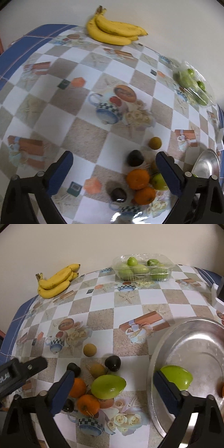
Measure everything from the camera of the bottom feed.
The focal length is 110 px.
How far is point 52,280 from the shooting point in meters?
0.339

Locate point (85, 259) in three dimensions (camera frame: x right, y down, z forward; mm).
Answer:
(-111, -330, 353)

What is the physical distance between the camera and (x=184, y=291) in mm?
233

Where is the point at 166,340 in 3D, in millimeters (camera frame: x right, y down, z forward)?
(86, 5, 152)

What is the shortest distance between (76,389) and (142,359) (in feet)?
0.407

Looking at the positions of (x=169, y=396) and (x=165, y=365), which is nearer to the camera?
(x=169, y=396)

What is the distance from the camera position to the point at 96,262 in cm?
37.1

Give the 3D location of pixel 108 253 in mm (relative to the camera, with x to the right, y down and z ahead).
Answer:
(-13, -338, 331)

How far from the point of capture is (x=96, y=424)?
0.134 meters

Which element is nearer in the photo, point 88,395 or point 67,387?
point 67,387

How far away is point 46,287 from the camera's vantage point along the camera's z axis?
0.348m

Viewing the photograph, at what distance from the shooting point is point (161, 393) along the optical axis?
0.266 feet

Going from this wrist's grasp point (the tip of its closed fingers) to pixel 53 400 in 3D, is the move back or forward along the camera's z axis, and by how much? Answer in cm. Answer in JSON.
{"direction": "back", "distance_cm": 6.8}

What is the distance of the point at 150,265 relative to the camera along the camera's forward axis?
0.293 meters

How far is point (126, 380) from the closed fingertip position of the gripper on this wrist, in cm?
5.5

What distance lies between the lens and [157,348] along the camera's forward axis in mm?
148

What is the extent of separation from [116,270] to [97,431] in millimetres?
405

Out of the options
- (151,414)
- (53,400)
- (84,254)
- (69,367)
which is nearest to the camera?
(53,400)

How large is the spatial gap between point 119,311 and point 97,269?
0.963 ft

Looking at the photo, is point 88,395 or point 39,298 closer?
point 88,395

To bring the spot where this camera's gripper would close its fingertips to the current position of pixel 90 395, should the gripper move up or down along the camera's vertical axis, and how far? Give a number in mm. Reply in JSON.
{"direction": "down", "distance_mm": 50}

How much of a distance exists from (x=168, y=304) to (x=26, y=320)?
1.796 ft

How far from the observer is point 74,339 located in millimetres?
236

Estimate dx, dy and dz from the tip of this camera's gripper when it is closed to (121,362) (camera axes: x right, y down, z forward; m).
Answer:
(0.015, 0.003, 0.058)

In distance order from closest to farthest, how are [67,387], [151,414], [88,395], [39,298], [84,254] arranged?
[67,387] < [151,414] < [88,395] < [84,254] < [39,298]

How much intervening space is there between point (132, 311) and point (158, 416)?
213 mm

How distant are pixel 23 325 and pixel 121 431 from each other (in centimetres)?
52.4
